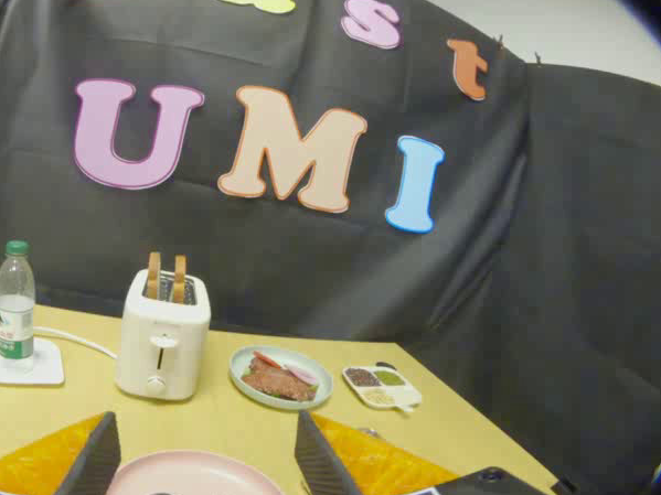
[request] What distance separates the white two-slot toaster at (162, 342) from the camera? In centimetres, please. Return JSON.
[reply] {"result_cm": 40.2}
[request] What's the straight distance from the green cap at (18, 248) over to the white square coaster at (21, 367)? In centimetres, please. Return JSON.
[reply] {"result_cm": 20.3}
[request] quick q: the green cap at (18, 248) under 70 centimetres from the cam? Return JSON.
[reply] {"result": true}
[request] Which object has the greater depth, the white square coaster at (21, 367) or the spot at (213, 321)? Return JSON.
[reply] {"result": "spot at (213, 321)"}
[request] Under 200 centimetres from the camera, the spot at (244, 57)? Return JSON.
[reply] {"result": true}
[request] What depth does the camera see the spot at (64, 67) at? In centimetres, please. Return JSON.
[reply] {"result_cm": 59.1}
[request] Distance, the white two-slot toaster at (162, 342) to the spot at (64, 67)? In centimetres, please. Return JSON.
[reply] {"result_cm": 78.8}
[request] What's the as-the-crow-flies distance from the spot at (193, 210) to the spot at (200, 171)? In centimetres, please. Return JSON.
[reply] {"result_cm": 10.7}
